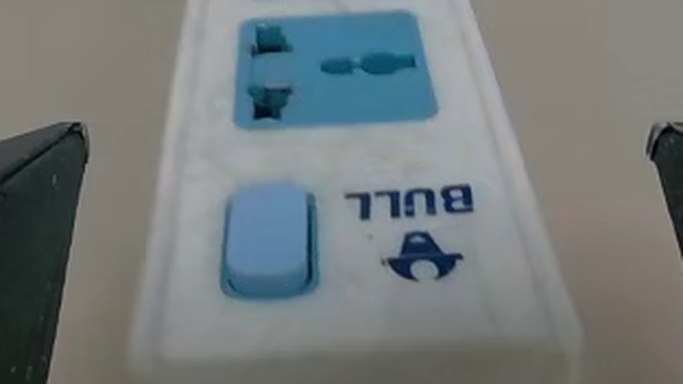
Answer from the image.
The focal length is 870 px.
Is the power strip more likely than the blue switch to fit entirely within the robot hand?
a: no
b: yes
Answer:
a: no
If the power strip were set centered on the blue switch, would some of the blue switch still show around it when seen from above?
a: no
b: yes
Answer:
a: no
